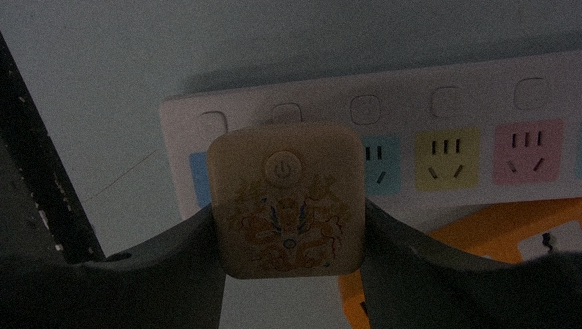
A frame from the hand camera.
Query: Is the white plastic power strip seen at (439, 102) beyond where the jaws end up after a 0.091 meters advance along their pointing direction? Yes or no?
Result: No.
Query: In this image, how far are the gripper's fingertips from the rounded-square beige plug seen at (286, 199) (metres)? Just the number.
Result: 0.045
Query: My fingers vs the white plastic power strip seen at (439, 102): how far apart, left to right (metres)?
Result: 0.076 to the right
